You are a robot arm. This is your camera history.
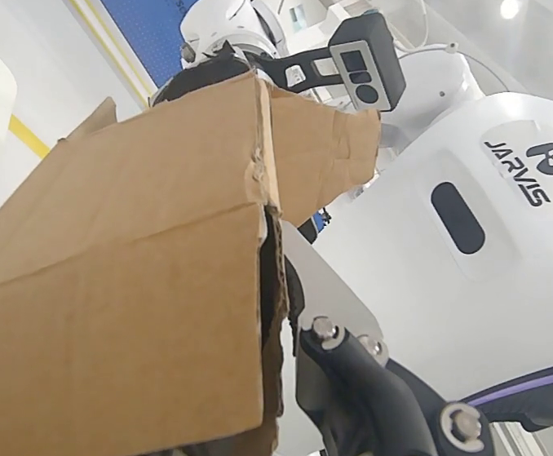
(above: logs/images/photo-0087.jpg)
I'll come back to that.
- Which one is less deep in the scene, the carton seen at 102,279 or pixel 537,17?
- the carton seen at 102,279
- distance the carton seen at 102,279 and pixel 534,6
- 567.1 cm
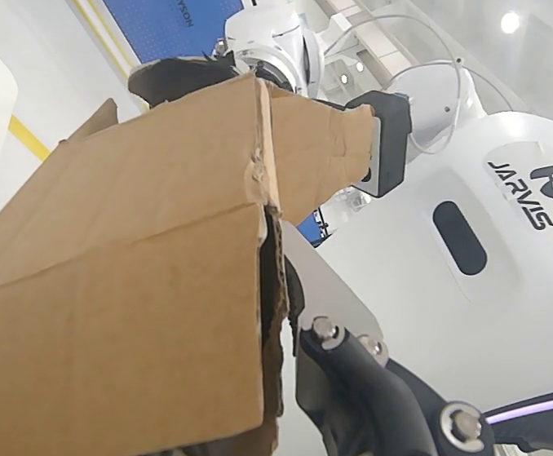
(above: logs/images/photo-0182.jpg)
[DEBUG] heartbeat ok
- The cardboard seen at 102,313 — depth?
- 7.8 cm
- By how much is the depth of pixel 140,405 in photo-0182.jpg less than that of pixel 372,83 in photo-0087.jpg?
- 21.6 cm
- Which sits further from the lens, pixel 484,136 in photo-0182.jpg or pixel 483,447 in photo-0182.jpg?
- pixel 484,136 in photo-0182.jpg
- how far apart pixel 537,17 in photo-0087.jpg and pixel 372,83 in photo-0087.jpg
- 541.2 cm
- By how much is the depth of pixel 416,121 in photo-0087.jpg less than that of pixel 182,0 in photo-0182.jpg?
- 232.4 cm
